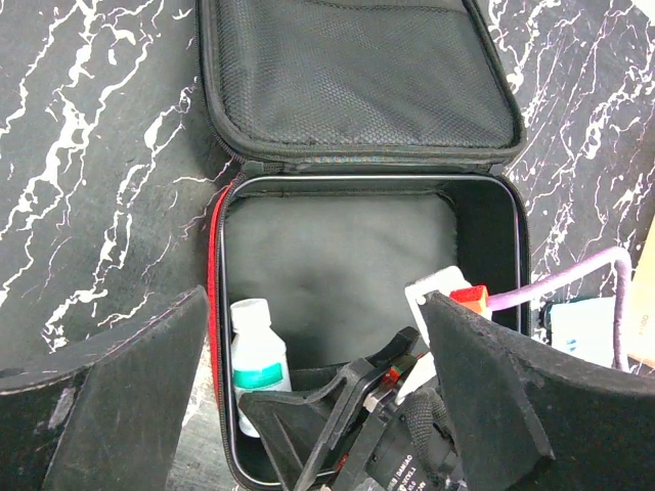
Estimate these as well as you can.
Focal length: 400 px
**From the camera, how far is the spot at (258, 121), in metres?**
0.259 meters.

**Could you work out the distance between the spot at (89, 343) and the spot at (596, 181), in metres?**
0.542 meters.

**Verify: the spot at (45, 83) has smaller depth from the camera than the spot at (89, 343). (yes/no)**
No.

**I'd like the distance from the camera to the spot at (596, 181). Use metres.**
0.467 meters.

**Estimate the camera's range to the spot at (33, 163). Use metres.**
0.297 meters.

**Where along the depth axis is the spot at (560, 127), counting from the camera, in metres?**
0.448 meters.

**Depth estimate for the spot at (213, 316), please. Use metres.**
0.280 meters.

